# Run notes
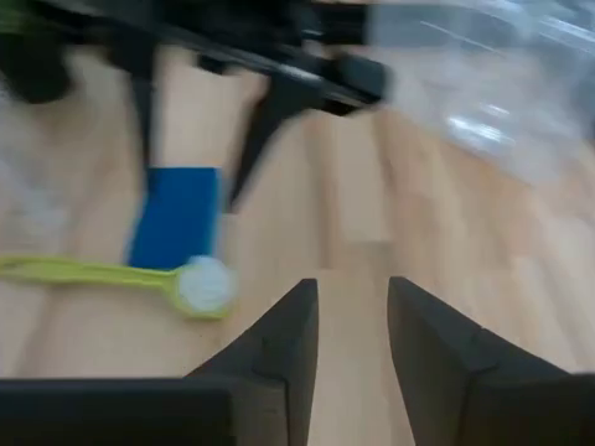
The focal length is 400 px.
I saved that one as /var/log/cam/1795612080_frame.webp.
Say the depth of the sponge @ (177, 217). About 13.2 inches from the camera.
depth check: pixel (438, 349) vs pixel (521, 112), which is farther Pixel (521, 112) is more distant.
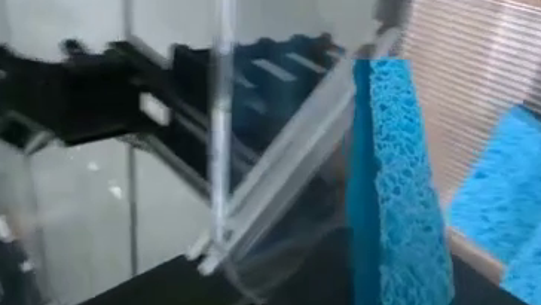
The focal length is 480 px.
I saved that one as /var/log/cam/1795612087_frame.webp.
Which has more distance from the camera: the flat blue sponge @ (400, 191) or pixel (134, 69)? Pixel (134, 69) lies farther out.
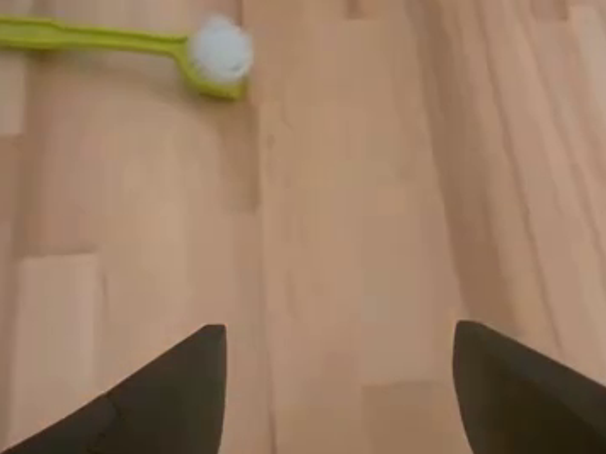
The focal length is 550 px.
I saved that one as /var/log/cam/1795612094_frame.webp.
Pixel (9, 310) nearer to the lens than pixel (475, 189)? Yes
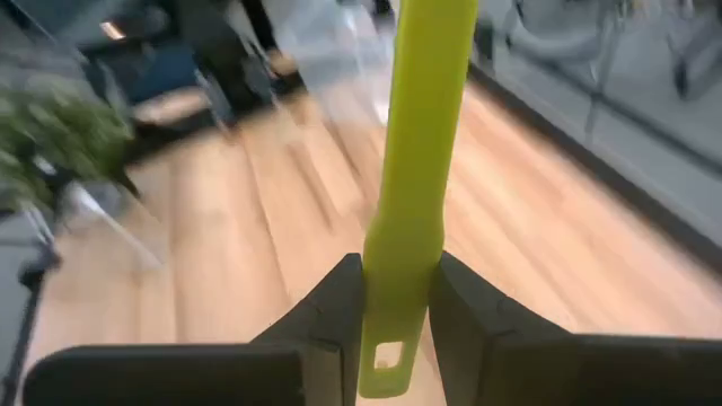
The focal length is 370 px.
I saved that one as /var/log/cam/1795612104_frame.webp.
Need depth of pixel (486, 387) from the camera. Estimated at 2.5 inches.
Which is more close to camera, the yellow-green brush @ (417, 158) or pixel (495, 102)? The yellow-green brush @ (417, 158) is in front.
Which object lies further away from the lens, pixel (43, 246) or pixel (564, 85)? I'd go with pixel (564, 85).
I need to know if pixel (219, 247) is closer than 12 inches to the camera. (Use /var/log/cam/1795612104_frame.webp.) No
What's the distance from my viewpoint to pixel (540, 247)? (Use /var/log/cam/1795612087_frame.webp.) 6.9 inches from the camera.
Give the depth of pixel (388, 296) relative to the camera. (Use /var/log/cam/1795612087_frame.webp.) About 2.6 inches.
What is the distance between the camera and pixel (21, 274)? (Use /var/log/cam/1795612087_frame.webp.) I'd say 185.7 inches.
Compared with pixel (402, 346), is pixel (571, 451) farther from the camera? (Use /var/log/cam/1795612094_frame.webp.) No
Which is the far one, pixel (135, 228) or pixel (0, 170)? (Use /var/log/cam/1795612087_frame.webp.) Pixel (0, 170) is more distant.
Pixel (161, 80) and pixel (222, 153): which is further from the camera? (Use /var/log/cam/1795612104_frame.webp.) pixel (161, 80)
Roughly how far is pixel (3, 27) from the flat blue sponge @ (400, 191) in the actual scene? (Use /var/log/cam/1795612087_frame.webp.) I'd say 138.1 inches.
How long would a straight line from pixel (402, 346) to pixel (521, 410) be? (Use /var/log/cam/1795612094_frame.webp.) Estimated: 8.8 inches.
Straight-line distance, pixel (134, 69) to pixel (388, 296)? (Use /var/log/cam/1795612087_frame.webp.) Around 15.7 inches.
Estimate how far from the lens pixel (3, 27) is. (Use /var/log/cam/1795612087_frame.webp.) It's about 122.3 inches away.
